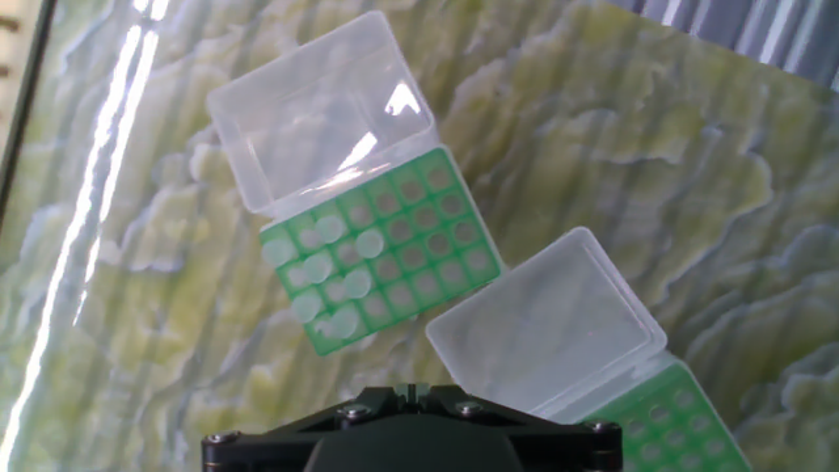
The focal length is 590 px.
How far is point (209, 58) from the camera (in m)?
0.466
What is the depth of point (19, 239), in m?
0.490
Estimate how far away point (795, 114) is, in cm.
45.6
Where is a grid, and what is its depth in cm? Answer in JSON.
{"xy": [386, 251], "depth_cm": 34.0}
